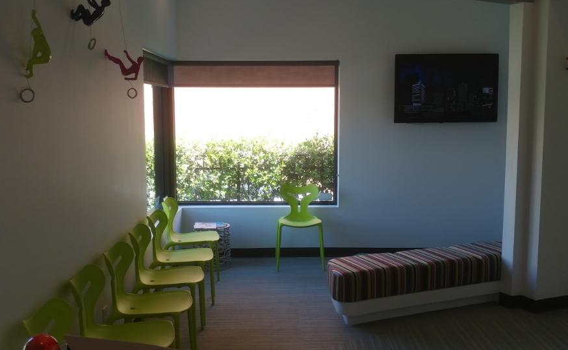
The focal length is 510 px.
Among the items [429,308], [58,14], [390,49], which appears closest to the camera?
[58,14]

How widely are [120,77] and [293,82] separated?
8.20 ft

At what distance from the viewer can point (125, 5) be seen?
3.80 meters

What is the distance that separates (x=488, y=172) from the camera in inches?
234

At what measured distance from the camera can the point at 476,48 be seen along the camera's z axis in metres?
5.76

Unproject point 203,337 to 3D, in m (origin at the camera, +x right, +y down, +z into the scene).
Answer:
(-0.60, 1.23, 3.87)

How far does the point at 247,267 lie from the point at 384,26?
3.08 metres

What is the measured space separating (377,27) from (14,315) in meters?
4.75

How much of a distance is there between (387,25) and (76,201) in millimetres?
4110

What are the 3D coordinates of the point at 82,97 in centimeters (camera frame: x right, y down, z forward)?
(-118, -46, 299)

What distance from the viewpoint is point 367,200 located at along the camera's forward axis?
5.96 m

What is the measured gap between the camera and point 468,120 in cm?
575

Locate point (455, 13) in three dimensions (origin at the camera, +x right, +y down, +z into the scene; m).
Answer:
(1.92, -1.80, 5.74)

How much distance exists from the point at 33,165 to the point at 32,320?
692 mm

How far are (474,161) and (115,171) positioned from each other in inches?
162

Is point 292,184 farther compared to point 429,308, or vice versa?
point 292,184

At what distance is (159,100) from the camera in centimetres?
563

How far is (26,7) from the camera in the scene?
2284 millimetres

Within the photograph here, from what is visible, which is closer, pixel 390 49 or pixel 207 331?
pixel 207 331

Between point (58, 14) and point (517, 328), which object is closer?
point (58, 14)

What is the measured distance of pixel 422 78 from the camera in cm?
567

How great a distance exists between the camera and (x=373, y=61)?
5.78 meters

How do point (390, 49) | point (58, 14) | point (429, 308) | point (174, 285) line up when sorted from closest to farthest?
point (58, 14) < point (174, 285) < point (429, 308) < point (390, 49)
